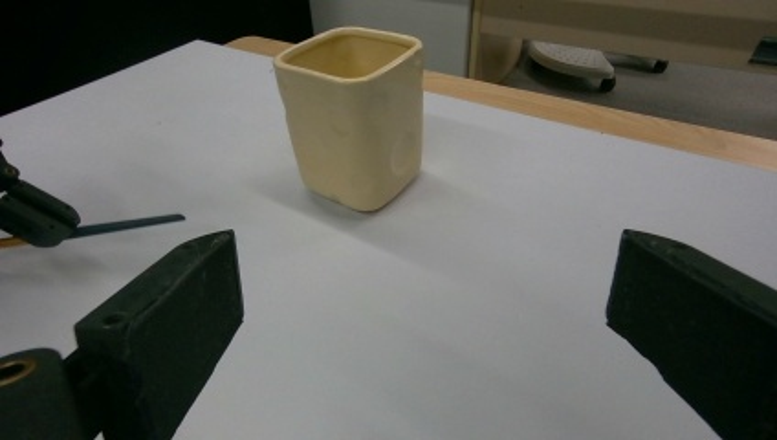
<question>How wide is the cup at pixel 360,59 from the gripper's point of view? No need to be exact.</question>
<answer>roughly 10 cm</answer>
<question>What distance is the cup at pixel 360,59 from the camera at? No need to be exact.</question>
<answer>roughly 31 cm</answer>
